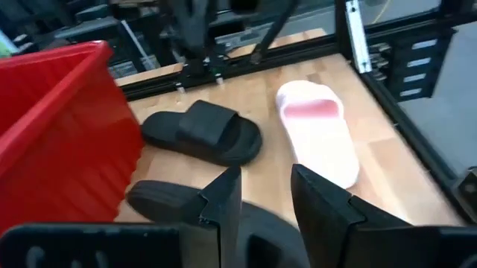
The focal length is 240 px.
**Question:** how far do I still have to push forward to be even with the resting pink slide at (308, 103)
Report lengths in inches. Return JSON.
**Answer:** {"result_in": 12}

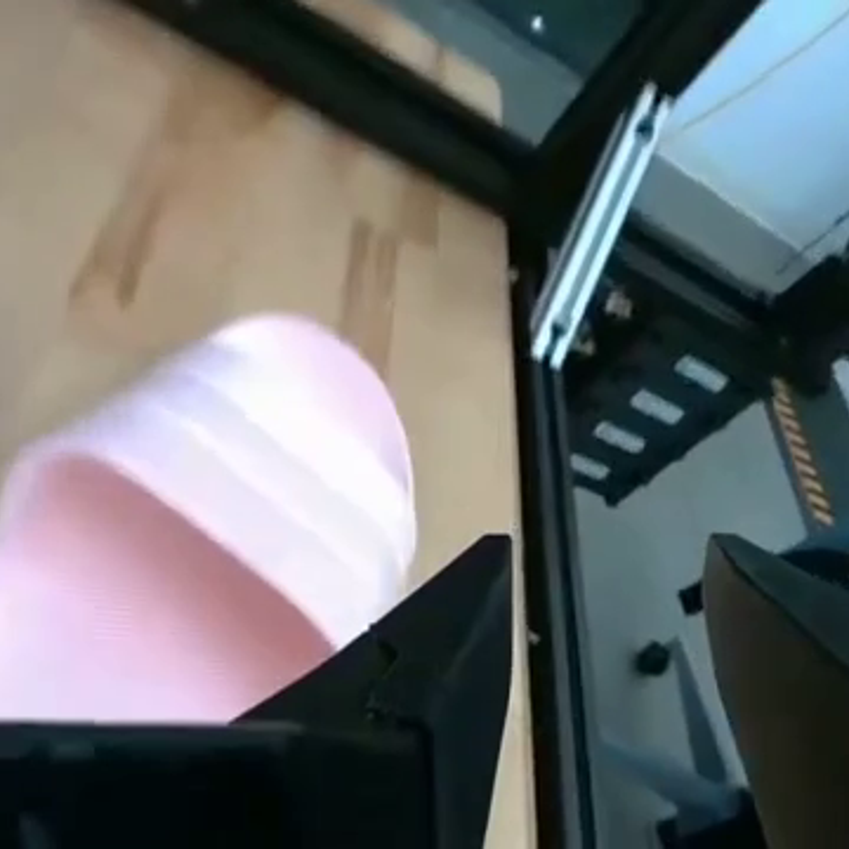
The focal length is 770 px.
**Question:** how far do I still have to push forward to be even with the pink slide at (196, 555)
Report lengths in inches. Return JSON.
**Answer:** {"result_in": 3}

